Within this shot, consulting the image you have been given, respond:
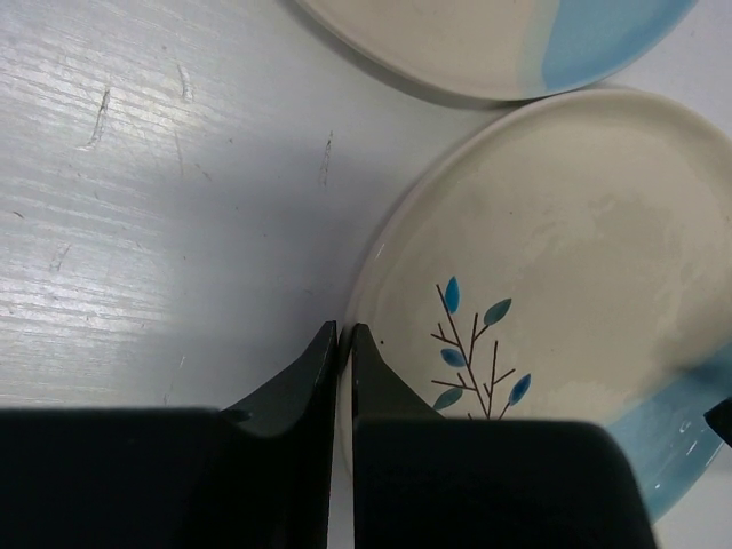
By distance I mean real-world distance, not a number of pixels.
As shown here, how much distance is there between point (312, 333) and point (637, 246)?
0.136 meters

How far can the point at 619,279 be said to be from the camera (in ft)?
0.597

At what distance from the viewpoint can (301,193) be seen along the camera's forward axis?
14.1 cm

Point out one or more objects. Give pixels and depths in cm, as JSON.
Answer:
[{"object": "sprig motif", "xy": [453, 294], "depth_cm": 16.1}]

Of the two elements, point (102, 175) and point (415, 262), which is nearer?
point (102, 175)

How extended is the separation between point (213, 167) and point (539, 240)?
0.117 m

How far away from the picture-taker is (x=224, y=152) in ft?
0.431

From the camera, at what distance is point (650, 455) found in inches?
8.41

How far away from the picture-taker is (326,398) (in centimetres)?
8.4

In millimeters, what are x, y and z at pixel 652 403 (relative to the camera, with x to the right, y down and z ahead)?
(134, 58, 206)

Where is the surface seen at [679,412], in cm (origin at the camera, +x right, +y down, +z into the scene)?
(15.2, 6.5, 21.3)

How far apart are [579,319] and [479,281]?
5.1 cm

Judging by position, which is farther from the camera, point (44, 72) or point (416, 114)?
point (416, 114)

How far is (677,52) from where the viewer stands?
0.175m

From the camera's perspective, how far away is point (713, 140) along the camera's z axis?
176 mm

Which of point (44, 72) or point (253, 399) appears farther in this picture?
point (44, 72)

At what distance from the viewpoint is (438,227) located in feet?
0.505

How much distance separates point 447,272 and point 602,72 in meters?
0.093
